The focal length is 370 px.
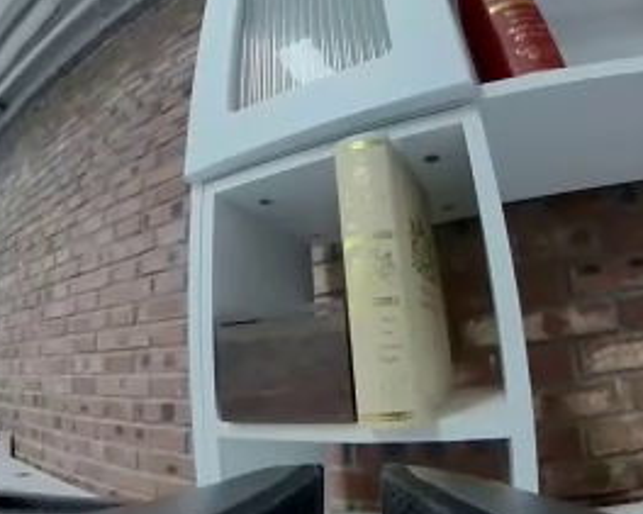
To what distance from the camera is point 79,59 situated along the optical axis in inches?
58.35

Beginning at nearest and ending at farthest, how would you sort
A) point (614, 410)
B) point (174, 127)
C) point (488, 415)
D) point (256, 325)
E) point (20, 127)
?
point (488, 415) → point (256, 325) → point (614, 410) → point (174, 127) → point (20, 127)

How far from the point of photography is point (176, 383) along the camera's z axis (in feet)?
2.497

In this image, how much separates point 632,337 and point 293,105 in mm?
531

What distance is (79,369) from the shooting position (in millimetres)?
944

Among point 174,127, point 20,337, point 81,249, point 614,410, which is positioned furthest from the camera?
point 20,337

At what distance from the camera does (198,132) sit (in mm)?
394

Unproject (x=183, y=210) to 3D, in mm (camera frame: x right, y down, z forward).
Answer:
(-327, -111, 859)

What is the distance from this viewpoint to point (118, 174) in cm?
103.6

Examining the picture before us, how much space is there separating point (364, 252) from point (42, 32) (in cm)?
201.7

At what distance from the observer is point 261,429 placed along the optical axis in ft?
0.965

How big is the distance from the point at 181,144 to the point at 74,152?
2.080ft

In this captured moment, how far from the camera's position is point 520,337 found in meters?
0.226

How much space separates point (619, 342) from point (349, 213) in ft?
1.462

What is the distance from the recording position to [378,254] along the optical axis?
26.3 cm

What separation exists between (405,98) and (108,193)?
3.388 feet

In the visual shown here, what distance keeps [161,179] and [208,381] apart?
2.428ft

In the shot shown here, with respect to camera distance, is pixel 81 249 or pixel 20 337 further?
pixel 20 337

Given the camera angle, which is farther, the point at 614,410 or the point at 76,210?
the point at 76,210

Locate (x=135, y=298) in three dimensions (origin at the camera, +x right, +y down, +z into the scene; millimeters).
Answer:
(-467, 100, 880)

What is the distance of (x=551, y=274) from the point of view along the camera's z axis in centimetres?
48.2

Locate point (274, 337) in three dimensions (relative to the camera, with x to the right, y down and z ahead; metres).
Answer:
(-0.040, 0.066, 0.300)

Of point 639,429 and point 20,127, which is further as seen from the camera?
point 20,127
